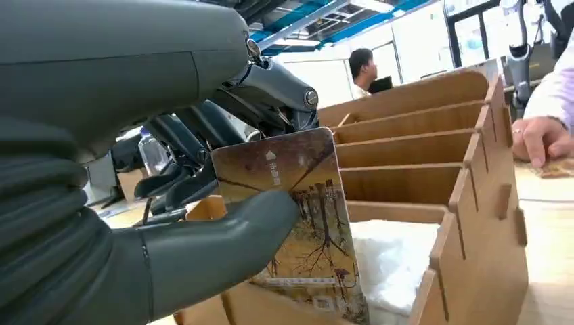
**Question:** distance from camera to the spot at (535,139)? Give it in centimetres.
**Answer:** approximately 40.7 cm

